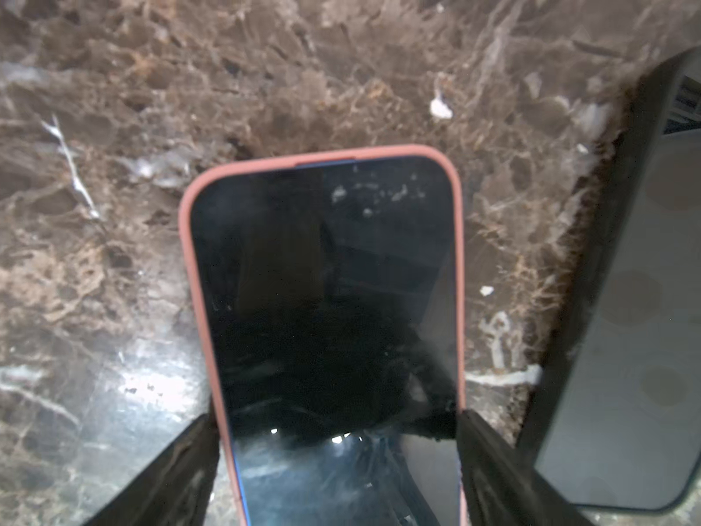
Question: Can you estimate how far point (670, 421) is from the pink phone case at (395, 151)?
Answer: about 15.7 cm

Question: Can you estimate how far point (401, 306) is from point (104, 479)?
Answer: about 11.0 cm

Question: Can you estimate how far point (477, 136) is from point (90, 101)?
Answer: about 10.8 cm

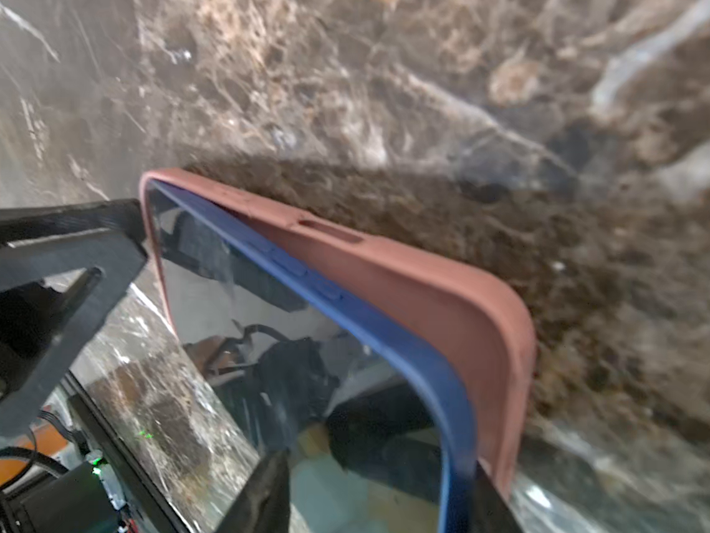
Question: Can you estimate how far point (25, 276) is from point (89, 286)?
Answer: about 2.0 cm

Question: Can you estimate how far point (181, 94) is from point (550, 42)?
Answer: about 12.3 cm

Question: Can you estimate how far point (275, 78) is from point (597, 173)?
Answer: about 8.3 cm

